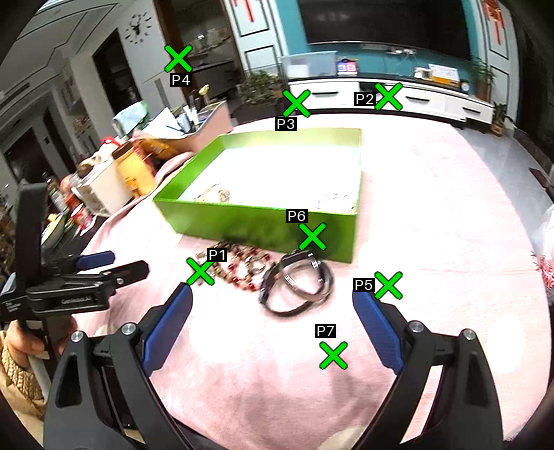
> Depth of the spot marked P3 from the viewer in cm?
~167.9 cm
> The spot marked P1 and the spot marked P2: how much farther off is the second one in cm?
~110.3 cm
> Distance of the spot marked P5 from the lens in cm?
~19.0 cm
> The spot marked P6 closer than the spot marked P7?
no
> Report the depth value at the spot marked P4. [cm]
~183.4 cm
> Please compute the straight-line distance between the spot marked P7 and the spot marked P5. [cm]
~9.0 cm
